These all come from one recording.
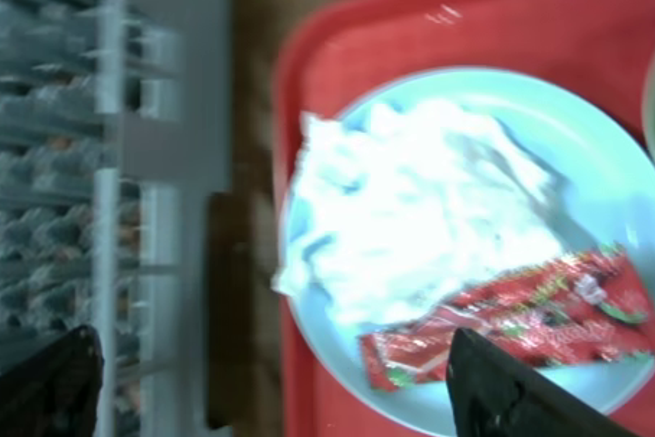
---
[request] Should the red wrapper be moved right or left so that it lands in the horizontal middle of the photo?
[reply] left
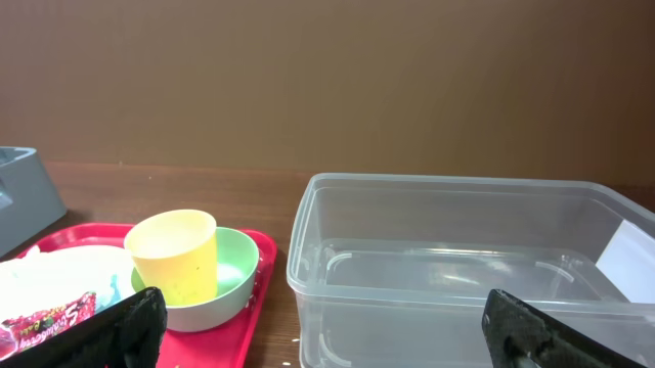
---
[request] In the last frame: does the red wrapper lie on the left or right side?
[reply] left
